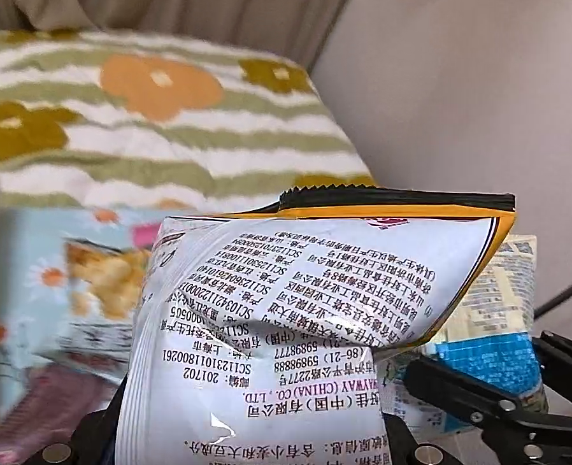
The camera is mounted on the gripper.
Input: Depth-wise, how much farther is the spot at pixel (x=155, y=20) than the spot at pixel (x=330, y=378)?
Output: 109.0 cm
Input: Estimate the distance that separates the spot at pixel (x=525, y=71) and the spot at pixel (x=365, y=178).
Output: 45.7 cm
Input: Tell which is farther away: the spot at pixel (x=453, y=227) or the spot at pixel (x=79, y=392).
Output: The spot at pixel (x=79, y=392)
Input: If you measured from the camera, would the spot at pixel (x=525, y=71) or the spot at pixel (x=365, y=178) be closer?
Output: The spot at pixel (x=525, y=71)
Input: What depth does the camera see the spot at pixel (x=211, y=21) at?
Output: 124.4 cm
